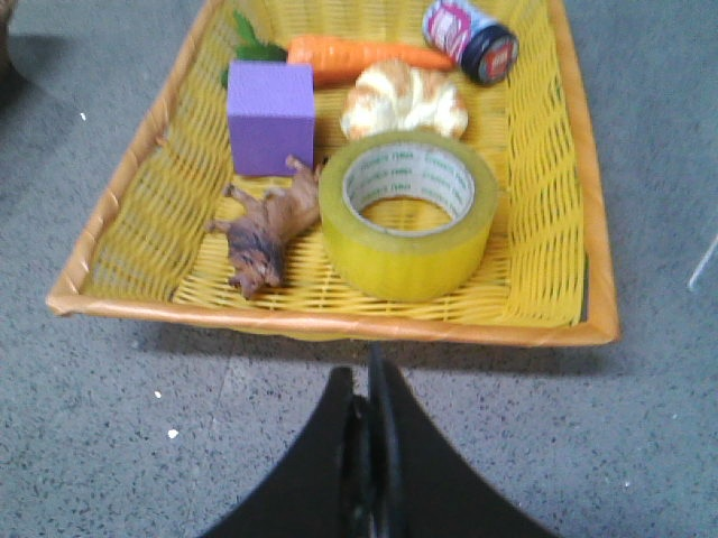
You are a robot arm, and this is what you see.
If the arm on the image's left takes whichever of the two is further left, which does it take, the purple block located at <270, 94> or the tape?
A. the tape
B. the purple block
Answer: B
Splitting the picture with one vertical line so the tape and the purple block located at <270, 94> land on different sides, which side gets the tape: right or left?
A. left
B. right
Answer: B
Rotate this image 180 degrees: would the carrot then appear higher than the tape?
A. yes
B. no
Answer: B
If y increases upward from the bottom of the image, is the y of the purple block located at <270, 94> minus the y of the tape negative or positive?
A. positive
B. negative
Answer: A
